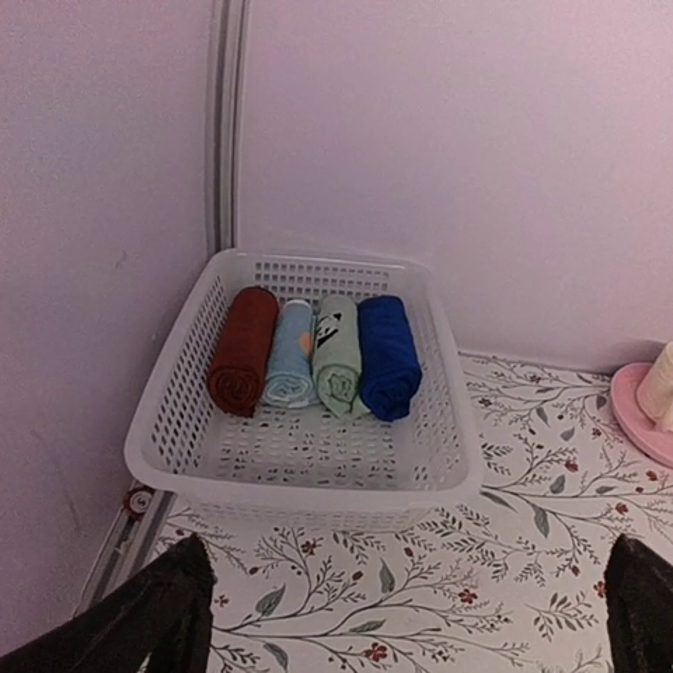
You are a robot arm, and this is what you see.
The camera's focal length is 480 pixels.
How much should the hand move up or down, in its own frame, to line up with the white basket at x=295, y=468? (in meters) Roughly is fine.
Down by 0.22 m.
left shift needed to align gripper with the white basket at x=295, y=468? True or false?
True.
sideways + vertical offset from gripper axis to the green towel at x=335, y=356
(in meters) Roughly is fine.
Left by 0.07 m; down by 0.14 m.
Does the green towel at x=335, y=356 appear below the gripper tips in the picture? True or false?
False.
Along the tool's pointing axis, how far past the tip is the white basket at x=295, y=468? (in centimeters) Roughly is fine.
27 cm.
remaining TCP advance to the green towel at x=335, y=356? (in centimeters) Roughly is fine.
35 cm.
